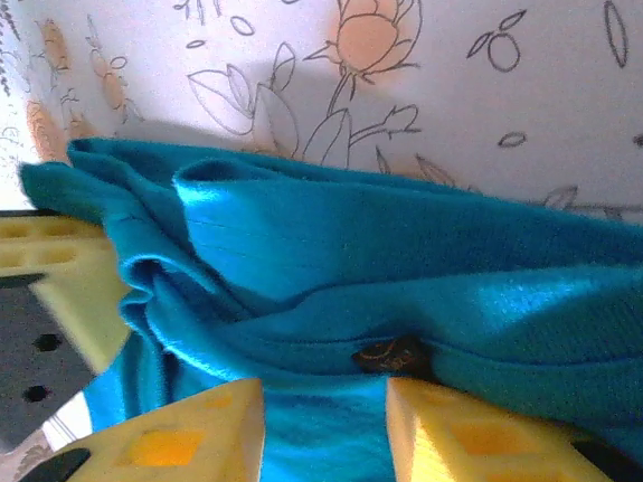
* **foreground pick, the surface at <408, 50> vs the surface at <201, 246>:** The surface at <408, 50>
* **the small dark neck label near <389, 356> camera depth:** 0.085 m
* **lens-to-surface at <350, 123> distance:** 0.089 m
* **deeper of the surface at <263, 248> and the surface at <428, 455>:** The surface at <263, 248>
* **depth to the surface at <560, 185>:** 0.068 m
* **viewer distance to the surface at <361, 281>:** 0.087 m
